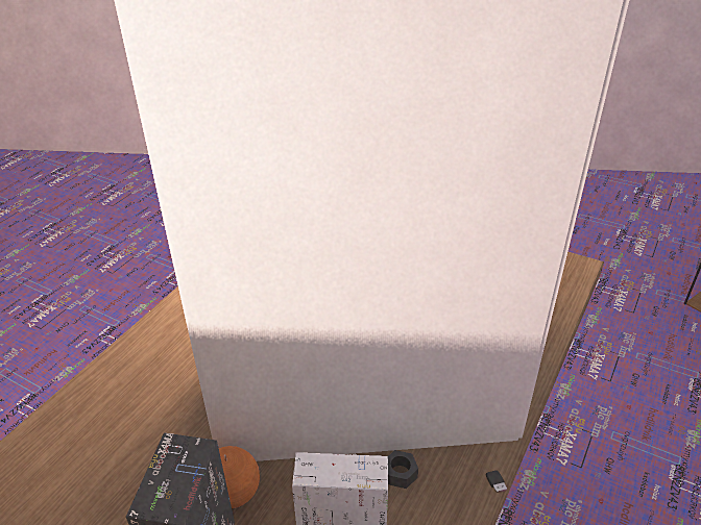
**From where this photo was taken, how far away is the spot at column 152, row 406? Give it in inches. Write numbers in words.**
Thirty-six inches.

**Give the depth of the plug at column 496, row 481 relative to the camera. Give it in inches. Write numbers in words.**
Thirty-two inches.

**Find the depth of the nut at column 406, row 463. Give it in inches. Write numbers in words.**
Thirty-three inches.

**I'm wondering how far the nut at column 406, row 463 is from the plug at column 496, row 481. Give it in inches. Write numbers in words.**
Four inches.

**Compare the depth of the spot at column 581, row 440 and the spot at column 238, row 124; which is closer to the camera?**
The spot at column 238, row 124.

